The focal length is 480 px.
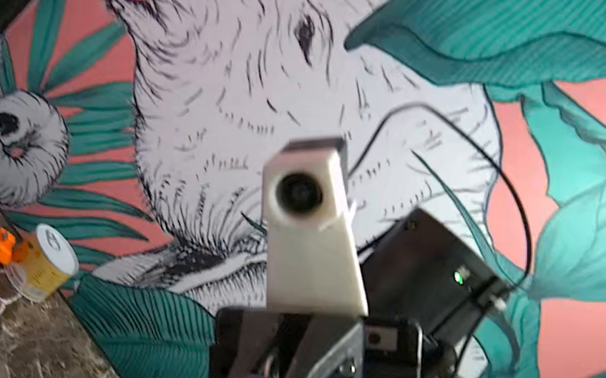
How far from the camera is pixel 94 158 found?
2.299ft

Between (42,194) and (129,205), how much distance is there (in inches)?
5.72

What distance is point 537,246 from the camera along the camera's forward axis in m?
0.747

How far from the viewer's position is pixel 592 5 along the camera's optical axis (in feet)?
2.405

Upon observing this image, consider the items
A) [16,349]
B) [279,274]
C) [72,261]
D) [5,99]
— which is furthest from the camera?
[5,99]

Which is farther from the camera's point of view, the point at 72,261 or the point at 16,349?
the point at 72,261

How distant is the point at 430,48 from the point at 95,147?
474 mm

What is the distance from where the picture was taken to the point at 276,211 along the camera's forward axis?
23.8cm

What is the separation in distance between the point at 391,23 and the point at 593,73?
24.3 centimetres

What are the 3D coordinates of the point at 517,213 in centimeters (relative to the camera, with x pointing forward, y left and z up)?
(74.1, -26.4, -3.8)

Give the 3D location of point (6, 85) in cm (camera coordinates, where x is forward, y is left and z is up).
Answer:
(68.8, 45.7, 15.9)

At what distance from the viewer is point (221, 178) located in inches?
28.19

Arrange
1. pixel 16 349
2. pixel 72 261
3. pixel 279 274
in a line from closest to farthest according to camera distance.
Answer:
1. pixel 279 274
2. pixel 16 349
3. pixel 72 261

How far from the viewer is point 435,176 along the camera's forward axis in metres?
0.732

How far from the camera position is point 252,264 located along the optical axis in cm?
72.3

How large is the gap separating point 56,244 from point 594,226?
0.695m

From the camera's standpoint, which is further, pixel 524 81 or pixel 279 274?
pixel 524 81

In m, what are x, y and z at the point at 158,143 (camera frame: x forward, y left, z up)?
(0.708, 0.216, 0.066)

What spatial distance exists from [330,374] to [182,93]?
1.868ft

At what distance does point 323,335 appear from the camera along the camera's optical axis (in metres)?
0.218

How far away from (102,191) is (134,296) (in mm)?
163

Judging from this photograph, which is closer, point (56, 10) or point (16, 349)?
point (16, 349)

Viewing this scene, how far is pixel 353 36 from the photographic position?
0.720 meters
